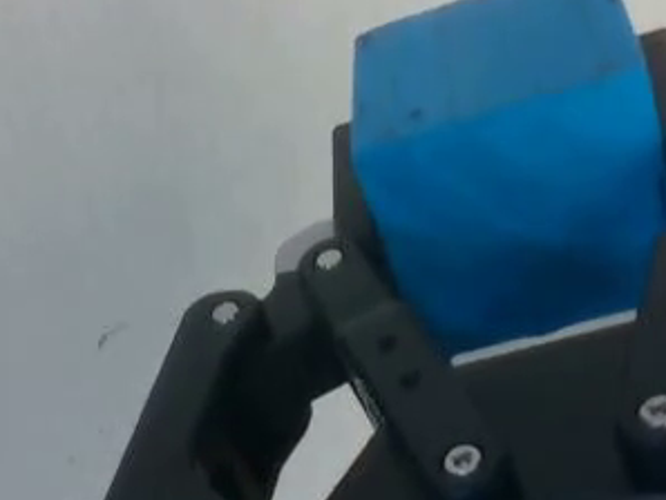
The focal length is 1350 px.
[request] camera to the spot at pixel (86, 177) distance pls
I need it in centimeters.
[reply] 49.0
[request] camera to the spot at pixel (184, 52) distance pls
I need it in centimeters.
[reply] 46.4
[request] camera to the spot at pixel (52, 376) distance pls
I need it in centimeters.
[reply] 54.0
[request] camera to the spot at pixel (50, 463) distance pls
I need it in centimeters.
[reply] 56.6
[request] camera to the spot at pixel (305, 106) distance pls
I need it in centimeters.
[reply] 47.7
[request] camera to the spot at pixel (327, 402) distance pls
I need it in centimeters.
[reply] 55.1
